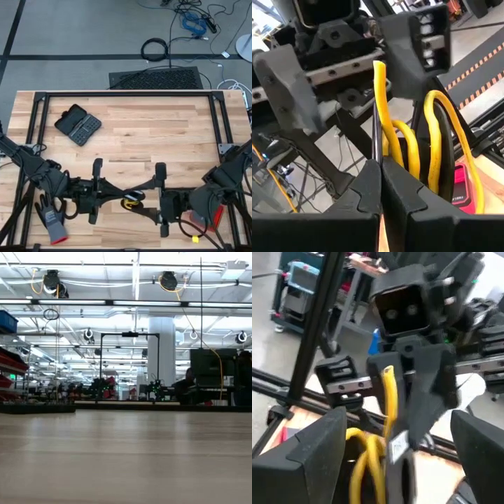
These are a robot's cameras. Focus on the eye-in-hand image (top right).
For this image, determine the depth of pixel (502, 74).
=> Approximately 2.17 metres
For this image, determine the depth of pixel (467, 103).
=> Approximately 2.16 metres
For this image, determine the depth of pixel (476, 50).
=> Approximately 2.96 metres
For this image, determine the depth of pixel (294, 144).
=> Approximately 0.55 metres
For this image, determine the depth of pixel (457, 97).
=> Approximately 2.36 metres
For this image, determine the depth of pixel (481, 50).
=> Approximately 2.87 metres
From the camera, how far is pixel (265, 199)?
=> Approximately 2.53 metres
If you measured straight from pixel (502, 74) to pixel (265, 199) with a ruler, what would you get?
=> Approximately 2.82 metres
